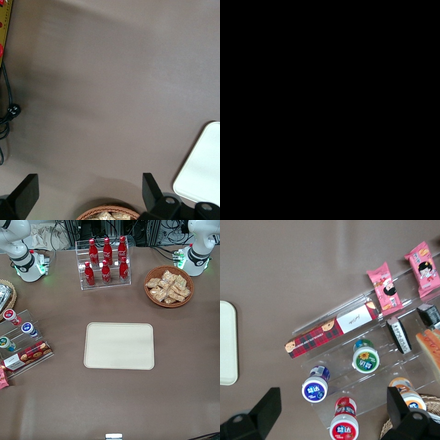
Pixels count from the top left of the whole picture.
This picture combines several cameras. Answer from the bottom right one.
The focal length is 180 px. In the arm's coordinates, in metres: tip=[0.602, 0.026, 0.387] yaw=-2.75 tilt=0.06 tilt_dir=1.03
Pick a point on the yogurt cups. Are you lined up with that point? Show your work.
Yogurt cups: pixel (365, 359)
Going straight down, the gripper lands at: (349, 328)
Gap right in the image ≈ 0.034 m
Gap up in the image ≈ -0.055 m
Image right, in the arm's axes = (cos(yaw), sin(yaw)) = (cos(-2.75), sin(-2.75)) = (-0.924, -0.382)
Image up, in the arm's axes = (-sin(yaw), cos(yaw)) = (0.382, -0.924)
Move = gap right · image right + gap up · image up = 0.034 · (-0.924, -0.382) + (-0.055) · (0.382, -0.924) = (-0.052, 0.038) m
Target = tip + move = (0.602, 0.026) + (-0.052, 0.038) = (0.550, 0.064) m
Distance to move = √((-0.052)² + 0.038²) = 0.064 m
Lined up (within 0.02 m)? 0.064 ≥ 0.02, so no
